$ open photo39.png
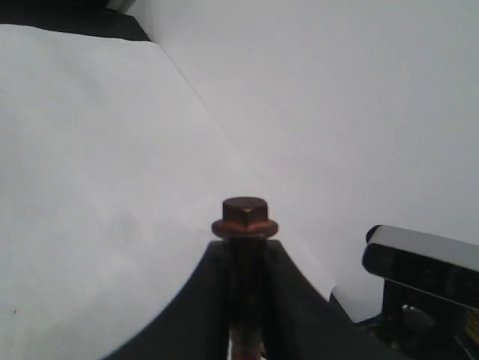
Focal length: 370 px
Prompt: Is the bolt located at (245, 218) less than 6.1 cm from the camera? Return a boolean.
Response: False

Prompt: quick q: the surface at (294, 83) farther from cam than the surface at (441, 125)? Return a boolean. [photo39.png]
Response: True

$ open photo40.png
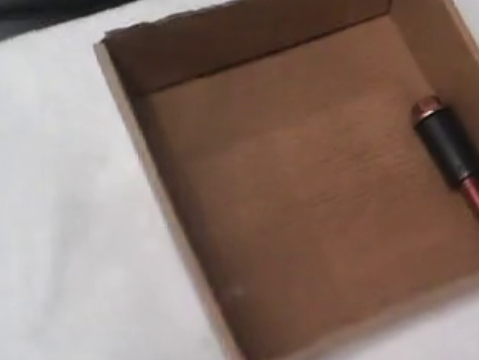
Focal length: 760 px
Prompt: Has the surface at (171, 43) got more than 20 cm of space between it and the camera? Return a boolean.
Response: True

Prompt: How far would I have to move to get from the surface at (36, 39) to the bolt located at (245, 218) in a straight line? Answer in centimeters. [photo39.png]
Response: ~48 cm.

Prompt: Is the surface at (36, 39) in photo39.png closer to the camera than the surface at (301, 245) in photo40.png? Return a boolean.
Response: False

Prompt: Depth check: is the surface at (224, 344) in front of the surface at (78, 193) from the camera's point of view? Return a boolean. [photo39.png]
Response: True

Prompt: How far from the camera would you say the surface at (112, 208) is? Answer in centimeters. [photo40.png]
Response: ~35 cm.

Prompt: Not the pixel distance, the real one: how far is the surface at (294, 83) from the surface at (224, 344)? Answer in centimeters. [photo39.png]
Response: ~56 cm.

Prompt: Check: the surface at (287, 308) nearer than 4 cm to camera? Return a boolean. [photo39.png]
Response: False

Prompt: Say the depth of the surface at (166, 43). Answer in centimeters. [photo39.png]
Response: ~70 cm.

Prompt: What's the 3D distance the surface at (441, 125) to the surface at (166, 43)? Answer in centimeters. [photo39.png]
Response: ~49 cm.

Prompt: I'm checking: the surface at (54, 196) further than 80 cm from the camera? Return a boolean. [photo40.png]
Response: False

